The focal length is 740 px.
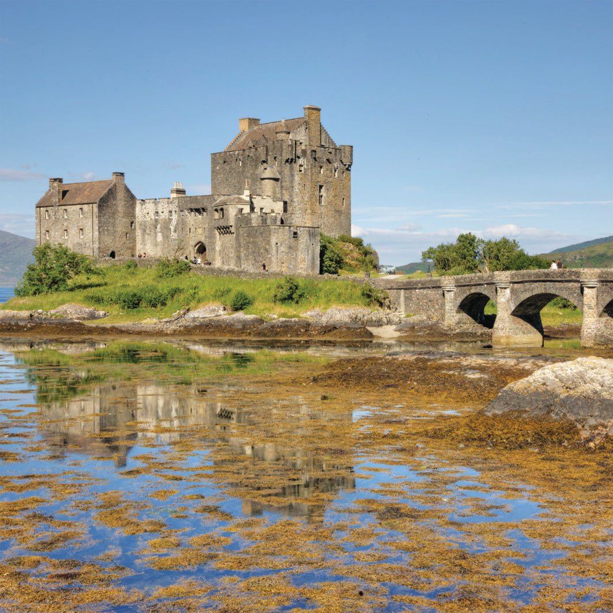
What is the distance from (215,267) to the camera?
60219mm

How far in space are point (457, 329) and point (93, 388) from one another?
96.3 feet

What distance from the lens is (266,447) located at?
50.4 ft

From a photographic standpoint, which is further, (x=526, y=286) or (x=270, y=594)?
(x=526, y=286)

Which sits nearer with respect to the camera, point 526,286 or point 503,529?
point 503,529

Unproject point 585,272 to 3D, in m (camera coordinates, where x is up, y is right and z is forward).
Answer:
(1.84, 15.12, 40.16)

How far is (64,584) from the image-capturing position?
834cm

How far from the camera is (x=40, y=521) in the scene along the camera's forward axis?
10.5 metres

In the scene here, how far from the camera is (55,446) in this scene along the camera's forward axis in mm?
15703

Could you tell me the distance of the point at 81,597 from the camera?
26.3ft

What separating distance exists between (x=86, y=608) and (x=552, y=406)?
37.2 ft

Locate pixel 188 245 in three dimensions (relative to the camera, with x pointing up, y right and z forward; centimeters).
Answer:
(565, -1093, 6856)

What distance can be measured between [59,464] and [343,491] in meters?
5.62

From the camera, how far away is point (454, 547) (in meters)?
9.42

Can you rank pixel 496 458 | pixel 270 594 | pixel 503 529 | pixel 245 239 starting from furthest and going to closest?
pixel 245 239 > pixel 496 458 > pixel 503 529 > pixel 270 594

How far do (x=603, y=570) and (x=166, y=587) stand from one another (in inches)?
199

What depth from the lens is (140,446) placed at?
15656 millimetres

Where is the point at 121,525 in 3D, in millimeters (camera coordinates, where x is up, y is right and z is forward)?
(-3070, -2593, 10383)

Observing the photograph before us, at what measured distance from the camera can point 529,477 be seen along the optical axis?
12867mm

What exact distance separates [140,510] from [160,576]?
261 cm

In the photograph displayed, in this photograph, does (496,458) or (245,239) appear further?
(245,239)

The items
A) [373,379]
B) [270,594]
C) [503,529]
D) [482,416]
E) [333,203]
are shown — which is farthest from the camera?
[333,203]

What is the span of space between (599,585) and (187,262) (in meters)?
56.9
